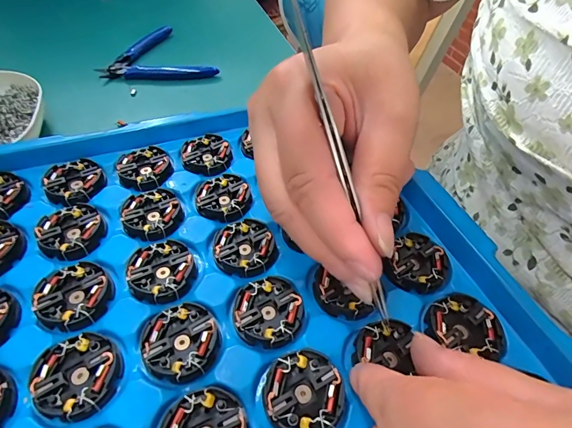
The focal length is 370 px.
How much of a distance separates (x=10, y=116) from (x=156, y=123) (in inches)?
6.50

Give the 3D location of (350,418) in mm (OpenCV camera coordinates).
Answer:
(25, 78, 140)

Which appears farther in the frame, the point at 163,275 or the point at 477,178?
the point at 477,178

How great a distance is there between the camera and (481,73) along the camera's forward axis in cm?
17.8

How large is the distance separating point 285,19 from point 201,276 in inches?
28.85

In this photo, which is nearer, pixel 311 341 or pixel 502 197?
pixel 311 341

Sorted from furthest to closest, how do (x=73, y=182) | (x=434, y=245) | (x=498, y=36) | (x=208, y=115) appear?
(x=208, y=115), (x=73, y=182), (x=434, y=245), (x=498, y=36)

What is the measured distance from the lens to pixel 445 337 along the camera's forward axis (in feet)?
0.526

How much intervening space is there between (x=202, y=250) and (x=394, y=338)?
0.102 m

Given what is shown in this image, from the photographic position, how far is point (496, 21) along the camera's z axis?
16.5cm

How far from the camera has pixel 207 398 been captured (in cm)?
14.0

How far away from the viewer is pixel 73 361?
0.489 feet

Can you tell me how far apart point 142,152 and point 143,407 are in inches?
5.90

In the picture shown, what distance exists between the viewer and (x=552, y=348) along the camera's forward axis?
15.3cm

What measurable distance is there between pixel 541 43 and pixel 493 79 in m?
0.027

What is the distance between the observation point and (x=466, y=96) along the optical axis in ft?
0.808

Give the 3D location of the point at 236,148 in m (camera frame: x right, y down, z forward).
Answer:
(-0.033, -0.044, 0.246)

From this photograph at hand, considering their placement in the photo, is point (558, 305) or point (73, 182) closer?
point (558, 305)

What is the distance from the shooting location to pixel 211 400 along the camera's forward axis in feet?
0.459

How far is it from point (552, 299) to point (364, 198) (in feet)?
0.389

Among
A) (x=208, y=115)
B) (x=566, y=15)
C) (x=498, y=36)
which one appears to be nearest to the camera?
(x=566, y=15)

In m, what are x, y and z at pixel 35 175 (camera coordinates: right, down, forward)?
(-0.150, -0.023, 0.219)

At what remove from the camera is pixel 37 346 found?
0.152m
